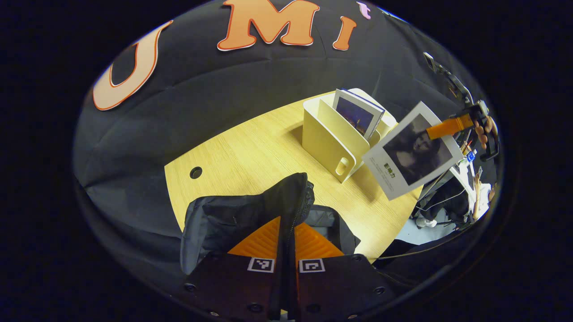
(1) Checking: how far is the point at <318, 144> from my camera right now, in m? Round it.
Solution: 0.44 m.
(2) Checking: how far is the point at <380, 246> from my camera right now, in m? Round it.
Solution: 0.30 m.
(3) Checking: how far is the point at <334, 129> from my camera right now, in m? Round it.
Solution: 0.45 m.
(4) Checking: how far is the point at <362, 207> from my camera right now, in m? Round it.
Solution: 0.39 m.
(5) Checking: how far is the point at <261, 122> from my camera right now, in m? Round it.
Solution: 0.63 m.
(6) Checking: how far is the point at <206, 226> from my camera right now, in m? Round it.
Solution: 0.30 m.
